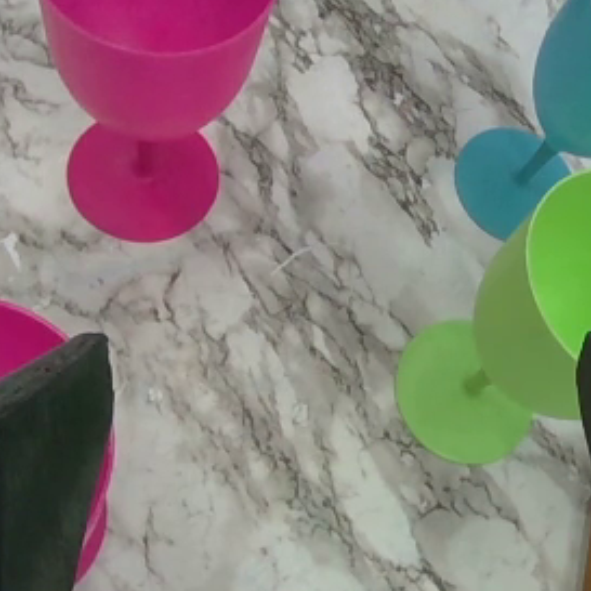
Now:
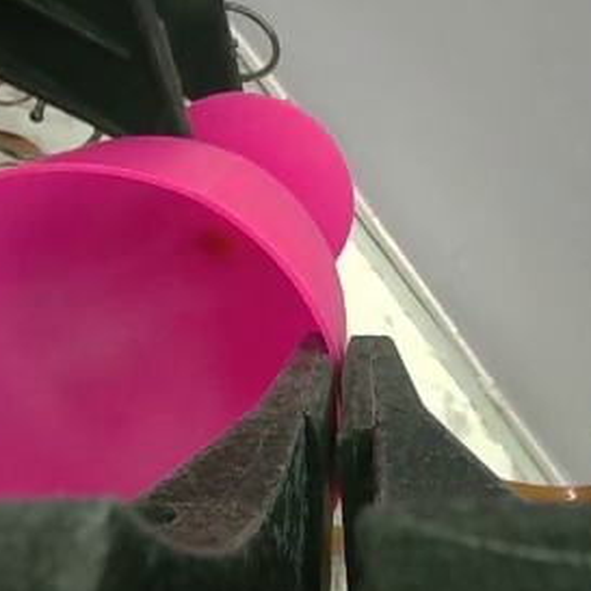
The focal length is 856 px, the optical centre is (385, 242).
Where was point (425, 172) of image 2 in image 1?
out of view
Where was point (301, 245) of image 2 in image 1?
moved
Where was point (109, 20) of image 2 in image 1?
out of view
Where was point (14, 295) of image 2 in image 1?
out of view
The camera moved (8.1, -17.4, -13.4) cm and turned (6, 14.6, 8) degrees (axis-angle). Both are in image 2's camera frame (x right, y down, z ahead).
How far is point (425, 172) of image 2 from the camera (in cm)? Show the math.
In image 1: out of view, so can't triangulate
Depth by eye ≈ 79.3 cm
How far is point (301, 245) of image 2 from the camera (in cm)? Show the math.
In image 1: it moved, so can't triangulate
Depth by eye ≈ 15.0 cm
